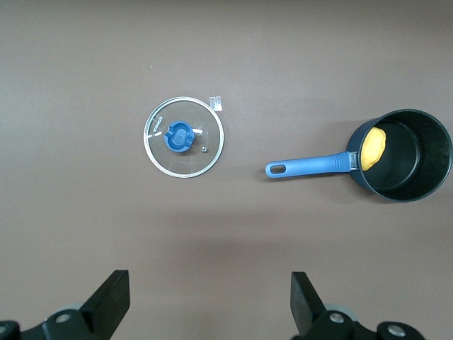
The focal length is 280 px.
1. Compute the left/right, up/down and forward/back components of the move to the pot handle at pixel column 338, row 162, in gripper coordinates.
It's 8.3 in to the right, 2.0 in up and 13.4 in forward.
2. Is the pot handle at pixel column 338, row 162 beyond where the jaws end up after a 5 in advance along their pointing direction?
Yes.
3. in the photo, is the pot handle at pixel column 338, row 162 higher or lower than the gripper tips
In the photo, the pot handle at pixel column 338, row 162 appears higher than the gripper tips.
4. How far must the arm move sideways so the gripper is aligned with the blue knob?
Best guess: 3.4 in to the left.
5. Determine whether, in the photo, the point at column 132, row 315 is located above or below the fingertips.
The point at column 132, row 315 appears below the fingertips in the photo.
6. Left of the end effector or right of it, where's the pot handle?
The pot handle? right.
